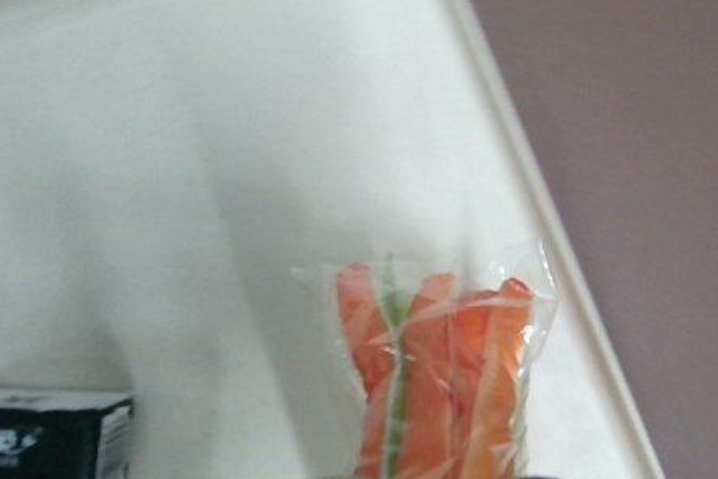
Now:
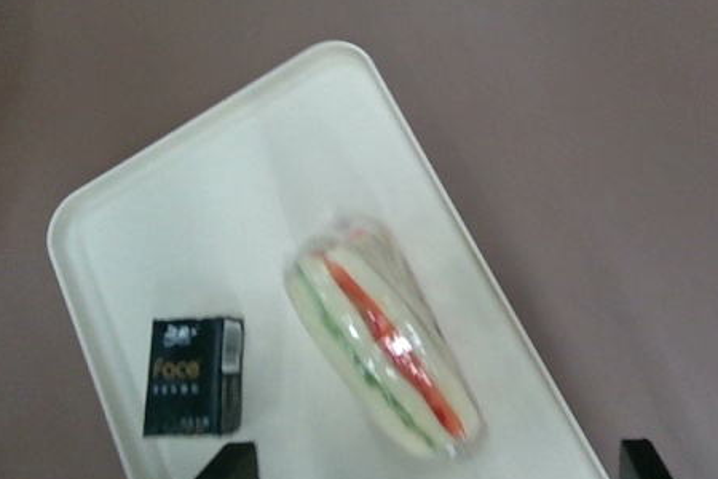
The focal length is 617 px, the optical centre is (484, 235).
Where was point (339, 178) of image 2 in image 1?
[345, 144]
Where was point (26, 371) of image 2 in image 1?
out of view
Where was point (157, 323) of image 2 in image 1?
out of view
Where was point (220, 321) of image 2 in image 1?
[92, 418]
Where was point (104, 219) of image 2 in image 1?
out of view
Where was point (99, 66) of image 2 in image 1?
out of view
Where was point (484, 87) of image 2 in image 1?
[621, 27]
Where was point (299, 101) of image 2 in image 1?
out of view
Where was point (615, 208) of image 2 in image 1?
out of view
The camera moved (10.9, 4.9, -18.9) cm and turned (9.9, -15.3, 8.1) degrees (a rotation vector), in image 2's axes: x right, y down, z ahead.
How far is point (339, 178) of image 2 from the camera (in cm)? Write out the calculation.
Match in image 1: (345, 144)
Lens distortion: small
Without the rotation = (345, 144) rotated by (-9.9, 15.3, -8.1) degrees = (509, 261)
Shift in x = 509 - 339 = 170 px
Pixels from centre = 509 - 484 = 25 px
Depth = (focal length * move right - pixels from centre * move ahead) / shift = (617 * 10.9 - 25 * (-18.9)) / 170 = (6725.3 - (-472.5)) / 170 = 7197.8 / 170 = 42.3 cm
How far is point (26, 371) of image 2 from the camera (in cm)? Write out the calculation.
Match in image 1: out of view, so can't triangulate
Depth ~ 43.1 cm
